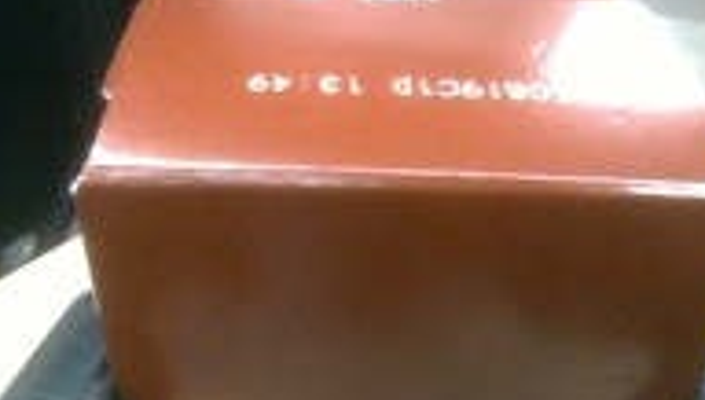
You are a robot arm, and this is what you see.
depth reading for the spot at pixel 581,75:
7.6 centimeters
closest to lens, the spot at pixel 9,93 or the spot at pixel 629,130:
the spot at pixel 629,130
the spot at pixel 78,53 farther than the spot at pixel 398,152 by:
133.1 centimeters
